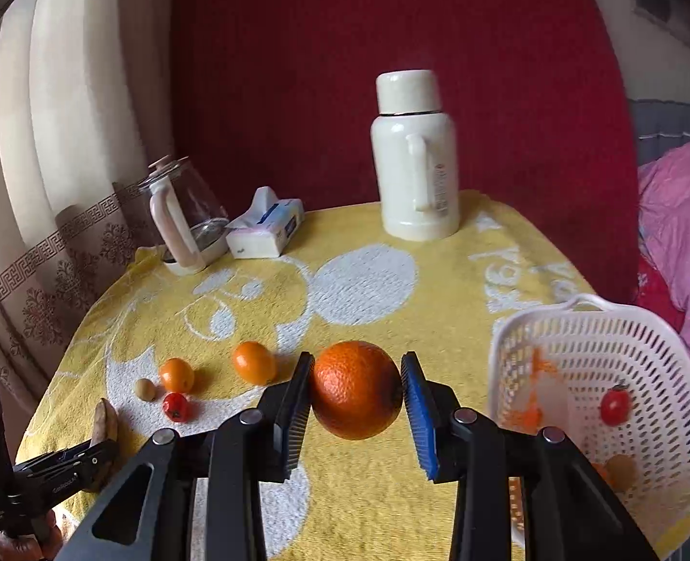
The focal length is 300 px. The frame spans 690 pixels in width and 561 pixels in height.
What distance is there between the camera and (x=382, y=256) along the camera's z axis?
0.40 meters

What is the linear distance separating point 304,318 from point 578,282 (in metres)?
0.34

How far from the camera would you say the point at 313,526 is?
14.7cm

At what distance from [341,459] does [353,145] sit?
0.88m

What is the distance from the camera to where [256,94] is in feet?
2.79

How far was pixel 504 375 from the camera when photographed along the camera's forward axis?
0.16 meters

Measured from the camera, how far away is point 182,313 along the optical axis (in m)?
0.38

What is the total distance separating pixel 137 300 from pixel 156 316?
0.08m

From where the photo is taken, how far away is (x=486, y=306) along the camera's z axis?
11.20 inches

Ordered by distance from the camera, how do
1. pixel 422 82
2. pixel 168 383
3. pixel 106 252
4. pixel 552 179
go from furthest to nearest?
pixel 552 179, pixel 106 252, pixel 422 82, pixel 168 383

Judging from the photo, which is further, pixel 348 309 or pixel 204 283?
pixel 204 283

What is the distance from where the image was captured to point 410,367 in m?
0.10

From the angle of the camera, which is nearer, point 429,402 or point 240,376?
point 429,402

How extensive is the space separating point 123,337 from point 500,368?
0.47m

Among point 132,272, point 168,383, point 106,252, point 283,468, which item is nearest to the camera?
point 283,468

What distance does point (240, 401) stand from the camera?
24.7 centimetres

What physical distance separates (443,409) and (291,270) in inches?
13.75

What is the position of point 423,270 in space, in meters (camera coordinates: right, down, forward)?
(0.095, -0.012, 0.351)

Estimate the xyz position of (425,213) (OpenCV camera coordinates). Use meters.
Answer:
(0.112, -0.094, 0.396)

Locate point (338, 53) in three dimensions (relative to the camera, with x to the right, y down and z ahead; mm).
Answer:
(-29, -731, 754)

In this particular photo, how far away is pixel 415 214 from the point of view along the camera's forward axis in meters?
0.40

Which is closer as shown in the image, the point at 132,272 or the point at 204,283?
the point at 204,283

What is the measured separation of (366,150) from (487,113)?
0.41 metres
